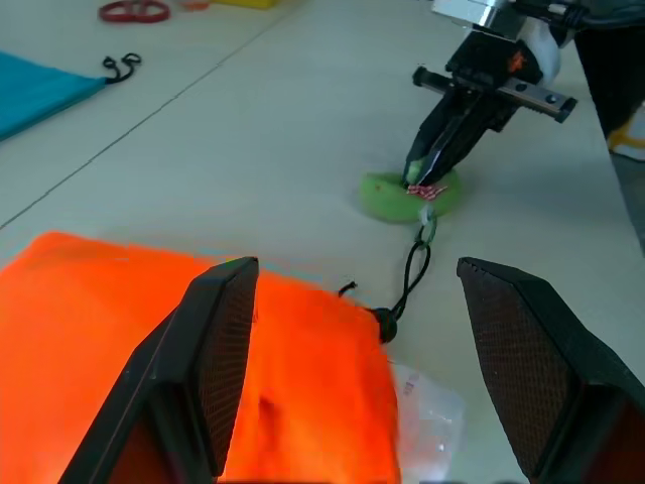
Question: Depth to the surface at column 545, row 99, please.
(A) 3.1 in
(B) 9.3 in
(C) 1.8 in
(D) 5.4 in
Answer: B

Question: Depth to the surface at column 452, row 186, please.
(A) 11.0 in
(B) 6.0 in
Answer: A

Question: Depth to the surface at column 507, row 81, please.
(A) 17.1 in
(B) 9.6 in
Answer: B

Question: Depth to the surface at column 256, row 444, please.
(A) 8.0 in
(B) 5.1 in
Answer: B

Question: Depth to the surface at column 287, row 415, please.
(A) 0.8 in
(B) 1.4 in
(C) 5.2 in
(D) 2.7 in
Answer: C

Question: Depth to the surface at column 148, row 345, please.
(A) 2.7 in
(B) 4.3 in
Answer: A

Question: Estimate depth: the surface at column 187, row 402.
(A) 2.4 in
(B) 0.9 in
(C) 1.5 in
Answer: A

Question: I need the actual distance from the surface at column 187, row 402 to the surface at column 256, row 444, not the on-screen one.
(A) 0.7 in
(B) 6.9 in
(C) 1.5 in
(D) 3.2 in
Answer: D

